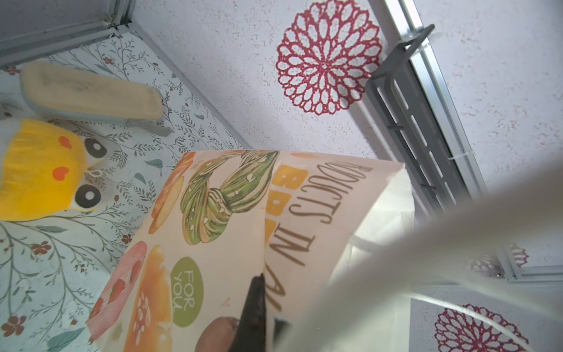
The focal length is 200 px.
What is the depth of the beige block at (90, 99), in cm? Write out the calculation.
Actual span ≈ 7.6 cm
Edge pixels: (87, 121), (94, 73)
Span in the image = √((94 - 87)² + (121 - 73)²) = 49 px
Depth = focal length · actual span / span in the image = 200 · 7.6 / 49 = 31.0 cm
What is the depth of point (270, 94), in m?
0.494
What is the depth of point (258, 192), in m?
0.120
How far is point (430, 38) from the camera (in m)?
0.334
